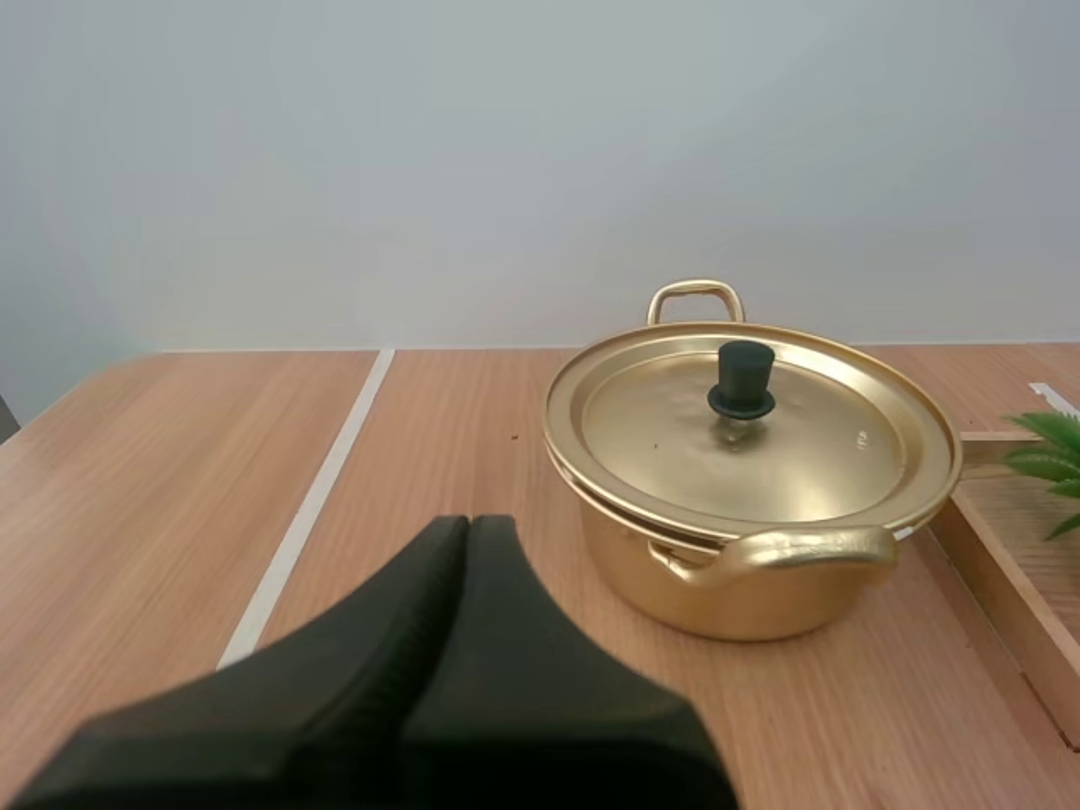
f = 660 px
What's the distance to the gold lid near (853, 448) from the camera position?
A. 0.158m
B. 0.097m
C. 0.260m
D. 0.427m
C
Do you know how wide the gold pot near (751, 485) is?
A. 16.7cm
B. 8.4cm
A
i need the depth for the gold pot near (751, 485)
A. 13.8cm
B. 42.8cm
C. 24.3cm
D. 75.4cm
C
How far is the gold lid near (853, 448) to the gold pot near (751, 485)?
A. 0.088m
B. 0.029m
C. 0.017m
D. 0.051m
D
